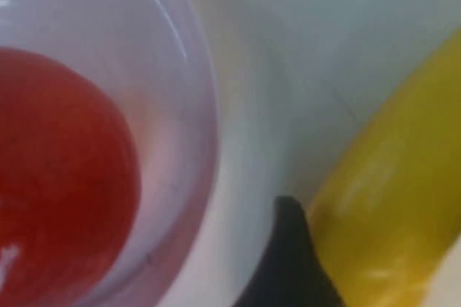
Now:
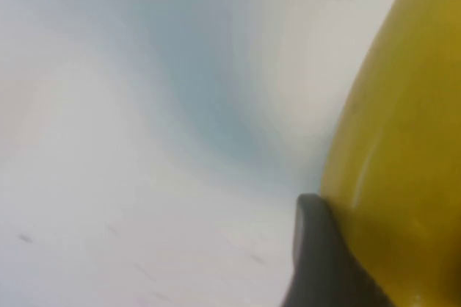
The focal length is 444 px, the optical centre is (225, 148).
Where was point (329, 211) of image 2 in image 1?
on the gripper
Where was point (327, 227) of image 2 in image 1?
on the gripper
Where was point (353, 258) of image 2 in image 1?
on the gripper
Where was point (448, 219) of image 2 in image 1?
moved
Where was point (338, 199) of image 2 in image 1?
moved
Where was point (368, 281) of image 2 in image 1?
on the gripper
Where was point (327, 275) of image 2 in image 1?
on the gripper
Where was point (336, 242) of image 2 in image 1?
on the gripper
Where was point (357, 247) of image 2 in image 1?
on the gripper
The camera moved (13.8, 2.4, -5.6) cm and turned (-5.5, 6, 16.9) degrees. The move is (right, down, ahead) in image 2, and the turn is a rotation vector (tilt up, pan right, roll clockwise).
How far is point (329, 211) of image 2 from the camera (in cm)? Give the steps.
In image 1: it moves with the camera, so can't triangulate
Depth ~ 10.5 cm
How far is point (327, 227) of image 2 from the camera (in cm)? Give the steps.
In image 1: it moves with the camera, so can't triangulate
Depth ~ 9.6 cm
